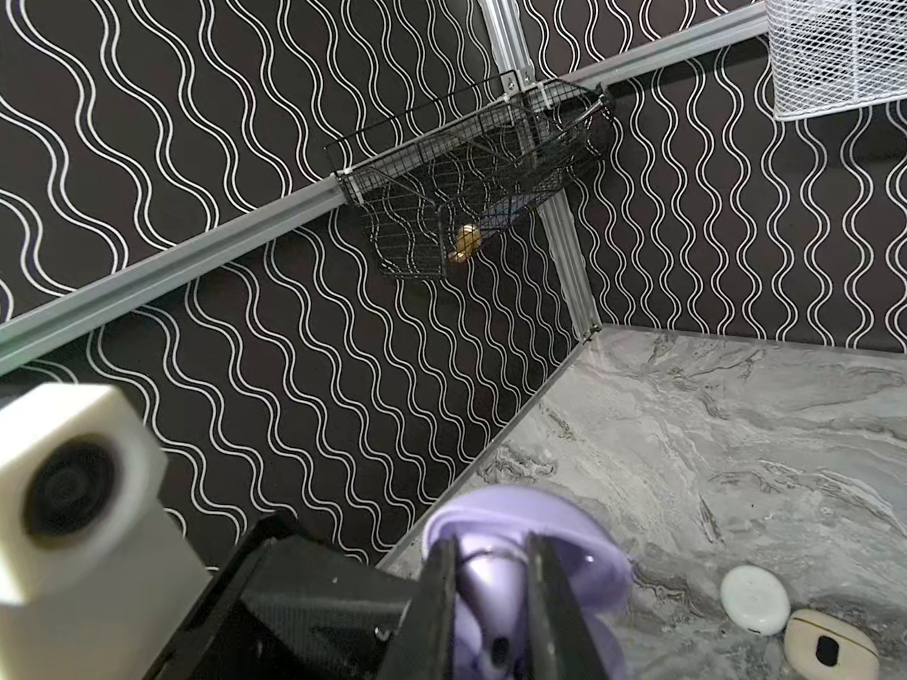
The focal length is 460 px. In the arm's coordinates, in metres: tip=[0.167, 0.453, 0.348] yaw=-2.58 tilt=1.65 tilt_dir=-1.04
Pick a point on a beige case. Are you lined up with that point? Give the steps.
Beige case: at (828, 650)
Where the gripper would land, going straight down: (486, 567)
Error right in the picture ≈ 0.144 m
Error up in the picture ≈ 0.143 m (measured parallel to the ground, though from here the point appears below the landing spot)
Picture right, in the arm's axes = (cos(yaw), sin(yaw)) = (cos(-2.58), sin(-2.58)) = (-0.846, -0.533)
Picture up, in the arm's axes = (-sin(yaw), cos(yaw)) = (0.533, -0.846)
Move = error right · picture right + error up · picture up = 0.144 · (-0.846, -0.533) + 0.143 · (0.533, -0.846) = (-0.046, -0.198) m
Goal = tip + move = (0.167, 0.453) + (-0.046, -0.198) = (0.121, 0.255) m
Length of the move = √((-0.046)² + (-0.198)²) = 0.203 m
Lined up (within 0.02 m)? 0.203 ≥ 0.02, so no
